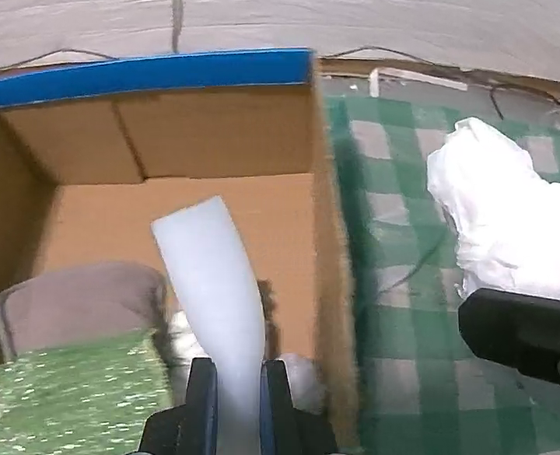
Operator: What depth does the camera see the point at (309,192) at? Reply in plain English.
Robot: Along the camera's viewing axis, the point at (309,192) is 33.7 cm out.
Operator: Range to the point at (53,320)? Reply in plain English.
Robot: In this image, the depth of the point at (53,320) is roughly 25.7 cm.
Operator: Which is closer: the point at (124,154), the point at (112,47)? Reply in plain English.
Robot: Of the point at (124,154) and the point at (112,47), nearest the camera position is the point at (124,154).
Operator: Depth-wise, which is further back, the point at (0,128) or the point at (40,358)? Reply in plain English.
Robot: As for the point at (0,128) and the point at (40,358), the farther away is the point at (0,128).
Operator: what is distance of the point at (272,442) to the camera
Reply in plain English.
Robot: The point at (272,442) is at a depth of 8.6 cm.
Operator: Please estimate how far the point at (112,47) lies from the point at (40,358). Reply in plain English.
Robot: The real-world distance between the point at (112,47) and the point at (40,358) is approximately 88.2 cm.
